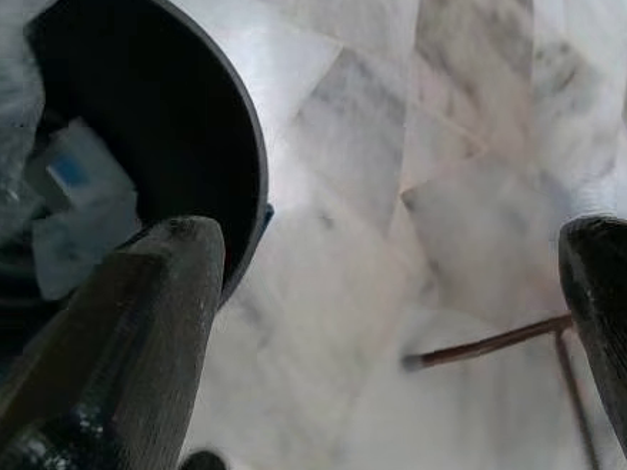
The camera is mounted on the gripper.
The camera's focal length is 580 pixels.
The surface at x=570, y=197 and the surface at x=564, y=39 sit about 34 cm from each other.
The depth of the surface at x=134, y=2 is 42 cm.
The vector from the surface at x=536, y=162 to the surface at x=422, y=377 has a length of 48 cm.
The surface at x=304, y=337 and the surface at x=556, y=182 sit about 64 cm from each other.
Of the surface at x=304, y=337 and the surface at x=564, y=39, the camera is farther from the surface at x=564, y=39.
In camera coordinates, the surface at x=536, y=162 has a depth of 110 cm.
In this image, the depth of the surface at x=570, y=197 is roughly 115 cm.
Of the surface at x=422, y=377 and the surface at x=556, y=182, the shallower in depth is the surface at x=422, y=377.
